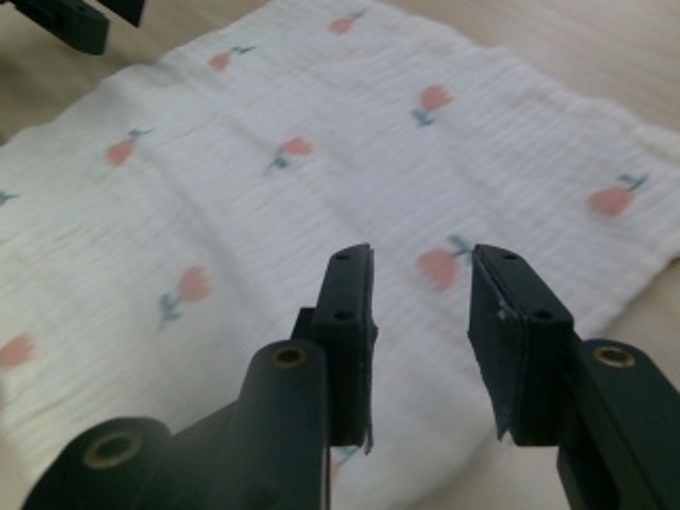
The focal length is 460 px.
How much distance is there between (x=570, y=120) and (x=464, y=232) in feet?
0.259

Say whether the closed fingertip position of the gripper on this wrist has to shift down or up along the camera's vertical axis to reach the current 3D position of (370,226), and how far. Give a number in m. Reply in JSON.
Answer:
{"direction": "up", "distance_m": 0.020}

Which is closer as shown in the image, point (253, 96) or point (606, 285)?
point (606, 285)

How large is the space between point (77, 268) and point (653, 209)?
0.240m

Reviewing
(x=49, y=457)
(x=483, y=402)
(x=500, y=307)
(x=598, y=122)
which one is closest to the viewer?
(x=500, y=307)

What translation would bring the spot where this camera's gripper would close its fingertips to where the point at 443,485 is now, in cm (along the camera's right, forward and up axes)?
(1.2, 2.2, -6.0)

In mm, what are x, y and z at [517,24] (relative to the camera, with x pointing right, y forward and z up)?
(98, 245, 127)

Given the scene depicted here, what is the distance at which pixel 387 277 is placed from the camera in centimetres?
17.5

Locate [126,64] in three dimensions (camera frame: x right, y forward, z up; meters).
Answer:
(-0.131, 0.296, 0.118)

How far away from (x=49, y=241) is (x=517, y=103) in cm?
22.7

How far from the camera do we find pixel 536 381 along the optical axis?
73 mm

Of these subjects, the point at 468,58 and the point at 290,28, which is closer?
the point at 468,58

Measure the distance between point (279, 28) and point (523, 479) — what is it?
0.898 feet

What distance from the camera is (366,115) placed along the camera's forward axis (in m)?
0.228

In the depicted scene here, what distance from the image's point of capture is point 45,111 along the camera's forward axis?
0.285 m

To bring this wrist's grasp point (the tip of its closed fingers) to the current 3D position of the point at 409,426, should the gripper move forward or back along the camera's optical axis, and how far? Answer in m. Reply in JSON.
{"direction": "forward", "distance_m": 0.034}

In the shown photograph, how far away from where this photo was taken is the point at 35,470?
0.164 m

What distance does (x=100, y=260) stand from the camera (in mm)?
210

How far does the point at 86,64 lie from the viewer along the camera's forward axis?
0.307 m

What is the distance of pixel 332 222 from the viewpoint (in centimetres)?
19.2

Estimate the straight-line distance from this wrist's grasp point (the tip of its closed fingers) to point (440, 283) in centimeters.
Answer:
6.1

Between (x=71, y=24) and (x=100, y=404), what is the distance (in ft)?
0.602

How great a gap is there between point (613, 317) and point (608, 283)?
0.52 inches

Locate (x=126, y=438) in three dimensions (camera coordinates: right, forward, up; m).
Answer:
(-0.026, 0.059, -0.023)

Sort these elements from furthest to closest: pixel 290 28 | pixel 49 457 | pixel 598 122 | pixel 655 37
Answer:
pixel 290 28 > pixel 655 37 > pixel 598 122 > pixel 49 457

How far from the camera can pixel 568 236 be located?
168mm

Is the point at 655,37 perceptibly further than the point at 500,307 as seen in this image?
Yes
